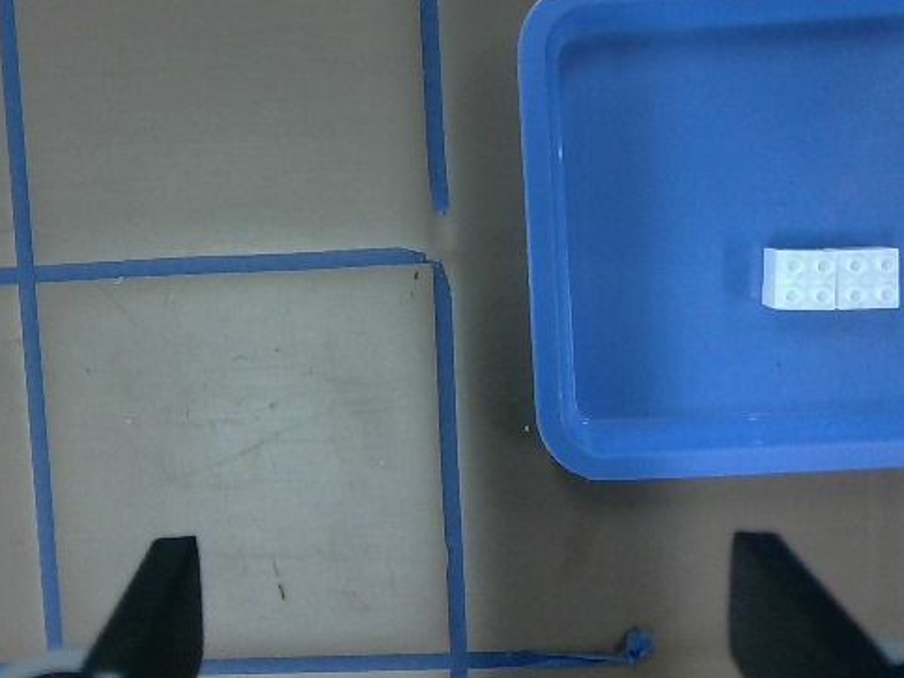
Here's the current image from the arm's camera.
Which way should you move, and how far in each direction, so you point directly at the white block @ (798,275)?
19.8 cm to the right; 0.0 cm up
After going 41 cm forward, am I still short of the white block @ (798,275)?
No
